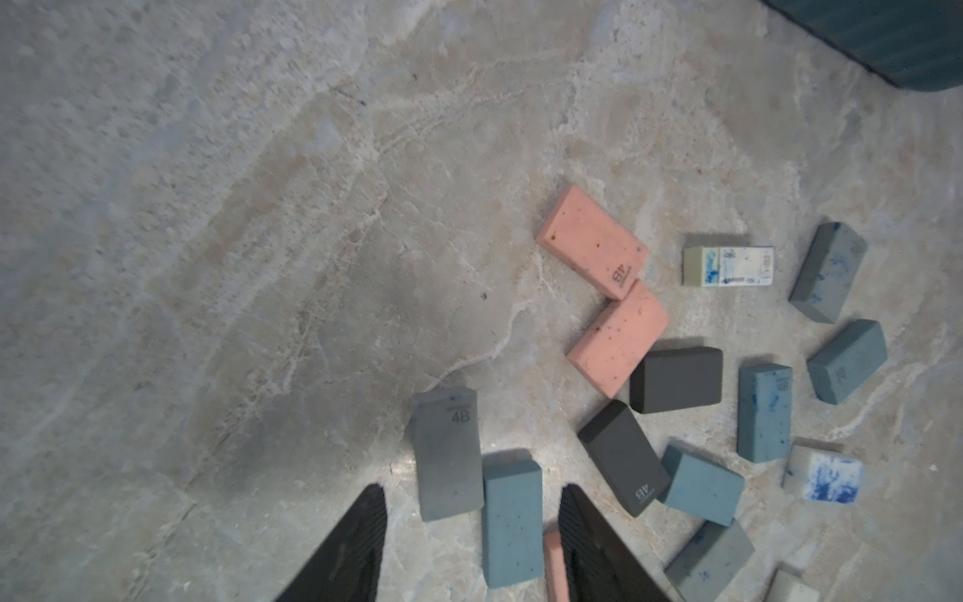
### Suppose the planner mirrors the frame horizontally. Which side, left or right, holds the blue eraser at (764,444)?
left

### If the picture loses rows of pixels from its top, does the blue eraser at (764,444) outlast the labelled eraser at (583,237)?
yes

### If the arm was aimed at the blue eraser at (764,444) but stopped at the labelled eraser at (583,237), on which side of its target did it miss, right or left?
left

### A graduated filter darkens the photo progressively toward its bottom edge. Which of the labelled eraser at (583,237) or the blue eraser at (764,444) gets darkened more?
the blue eraser

